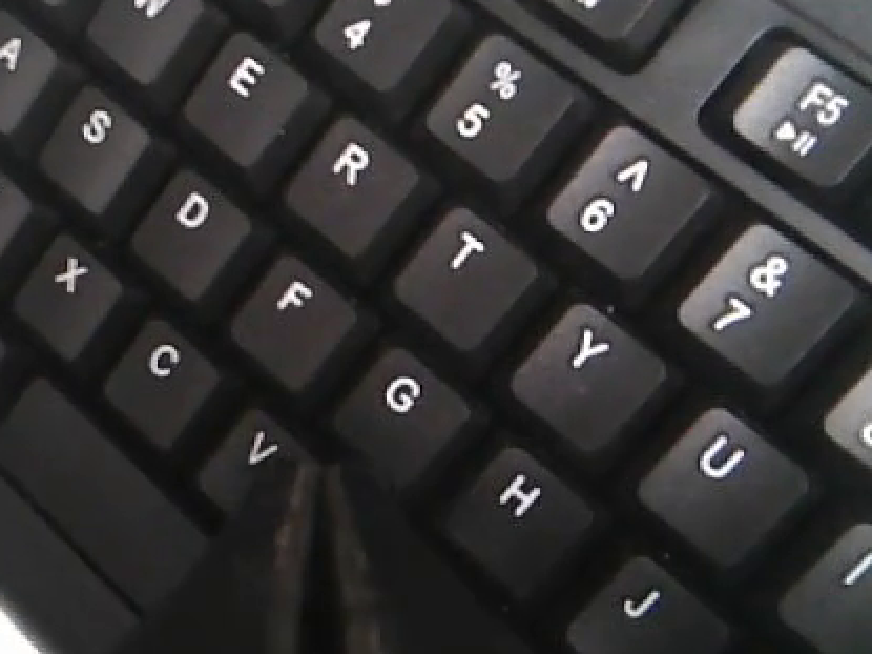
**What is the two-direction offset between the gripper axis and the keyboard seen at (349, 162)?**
0.5 cm to the right, then 4.3 cm up.

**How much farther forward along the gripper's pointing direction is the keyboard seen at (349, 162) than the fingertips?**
~3.2 cm.

